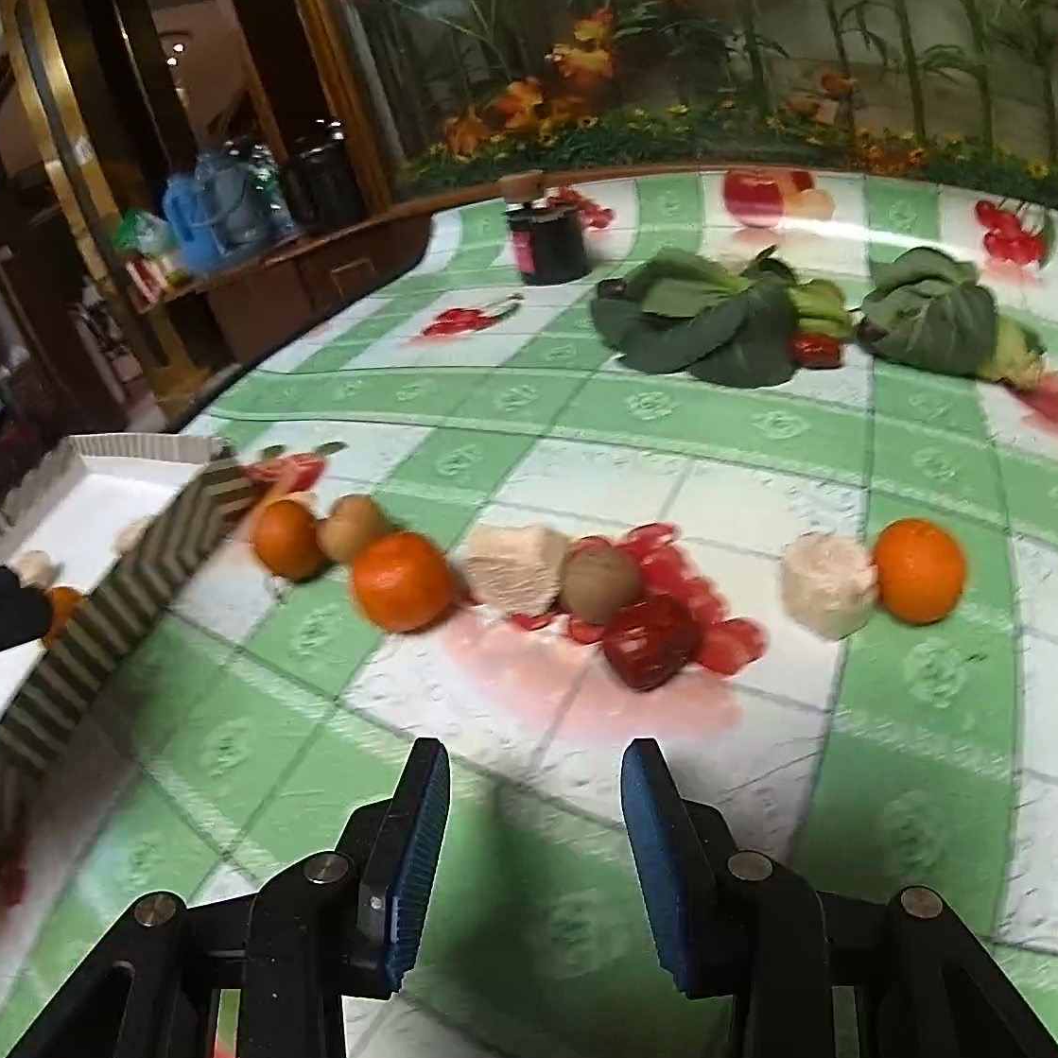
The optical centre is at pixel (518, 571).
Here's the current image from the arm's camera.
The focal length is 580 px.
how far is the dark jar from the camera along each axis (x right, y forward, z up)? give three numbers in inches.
[0.6, 14.5, 10.7]

